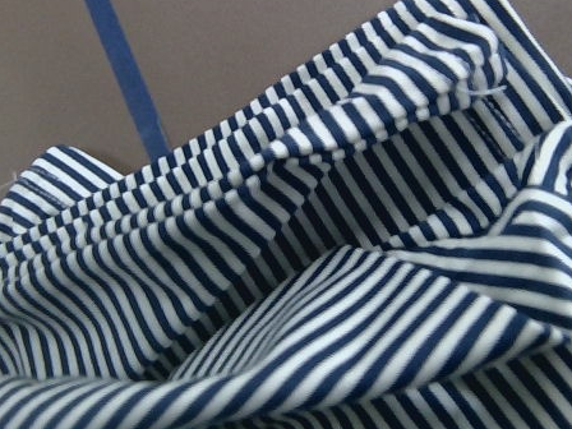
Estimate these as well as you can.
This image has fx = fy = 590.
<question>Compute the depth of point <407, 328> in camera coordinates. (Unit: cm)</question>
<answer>Point <407, 328> sits about 14.4 cm away.</answer>
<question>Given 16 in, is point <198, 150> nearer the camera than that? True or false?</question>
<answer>True.</answer>
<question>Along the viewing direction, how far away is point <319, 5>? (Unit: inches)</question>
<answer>About 8.1 in.</answer>
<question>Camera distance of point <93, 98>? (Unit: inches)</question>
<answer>Depth: 8.9 in.</answer>
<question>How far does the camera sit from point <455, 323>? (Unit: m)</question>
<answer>I'd say 0.144 m.</answer>
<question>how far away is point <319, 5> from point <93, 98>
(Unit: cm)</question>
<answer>About 9.3 cm, straight-line.</answer>
